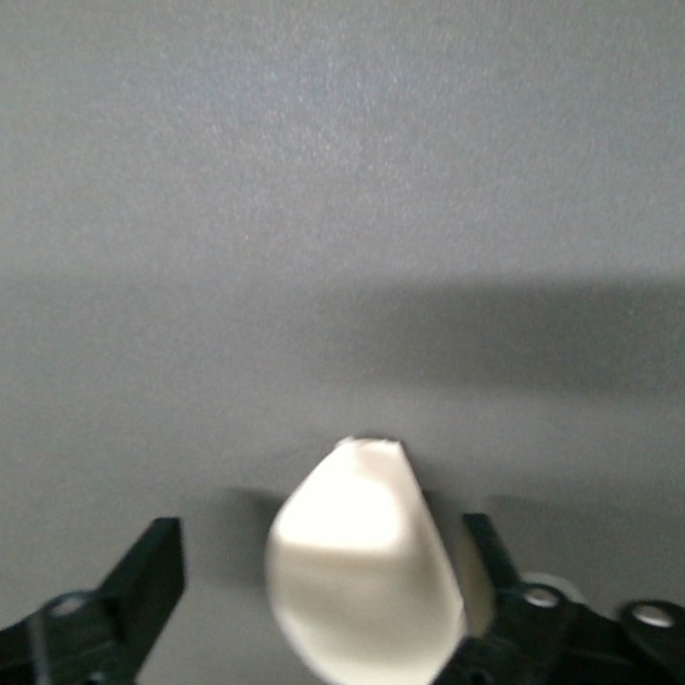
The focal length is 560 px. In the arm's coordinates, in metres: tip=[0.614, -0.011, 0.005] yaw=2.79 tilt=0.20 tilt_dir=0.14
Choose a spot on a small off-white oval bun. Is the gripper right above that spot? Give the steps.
Small off-white oval bun: pixel (364, 595)
Spot straight below the gripper: (323, 557)
Error right in the picture: about 0.017 m
Error up in the picture: about 0.006 m (measured in the arm's xy plane; from this camera angle, the point appears below the landing spot)
Picture right, in the arm's axes = (cos(yaw), sin(yaw)) = (cos(2.79), sin(2.79)) = (-0.939, 0.344)
Picture up, in the arm's axes = (-sin(yaw), cos(yaw)) = (-0.344, -0.939)
Move = error right * picture right + error up * picture up = 0.017 * (-0.939, 0.344) + 0.006 * (-0.344, -0.939) = (-0.018, 0.000) m
New position = tip + move = (0.614, -0.011) + (-0.018, 0.000) = (0.596, -0.011) m
Length of the move = sqrt((-0.018)^2 + 0.000^2) = 0.018 m
Lined up (within 0.02 m)? 0.018 < 0.02, so yes
